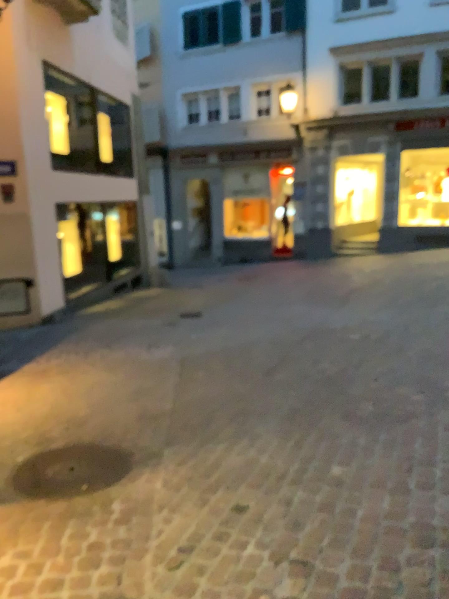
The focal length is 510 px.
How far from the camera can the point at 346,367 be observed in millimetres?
4457

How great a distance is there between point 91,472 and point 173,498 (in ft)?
2.06

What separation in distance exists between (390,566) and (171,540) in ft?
3.05

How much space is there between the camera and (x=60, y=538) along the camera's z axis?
2.31 metres

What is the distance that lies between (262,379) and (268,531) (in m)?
2.26

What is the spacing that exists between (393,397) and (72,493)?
7.31ft

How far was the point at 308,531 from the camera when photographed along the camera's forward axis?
2.17 m

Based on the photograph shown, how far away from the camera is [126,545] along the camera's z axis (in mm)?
2236

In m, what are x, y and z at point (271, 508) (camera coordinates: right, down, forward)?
(0.23, 1.02, 2.40)

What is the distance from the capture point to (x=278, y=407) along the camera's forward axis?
3734mm

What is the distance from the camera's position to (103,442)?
3.39 metres

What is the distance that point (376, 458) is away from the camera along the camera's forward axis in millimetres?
2752

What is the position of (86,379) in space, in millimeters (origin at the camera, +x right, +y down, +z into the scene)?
(-1303, 819, 4812)

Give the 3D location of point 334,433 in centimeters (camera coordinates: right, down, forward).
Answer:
(69, 87, 316)

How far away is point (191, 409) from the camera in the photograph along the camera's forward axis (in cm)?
390

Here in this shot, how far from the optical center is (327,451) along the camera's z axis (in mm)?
2916
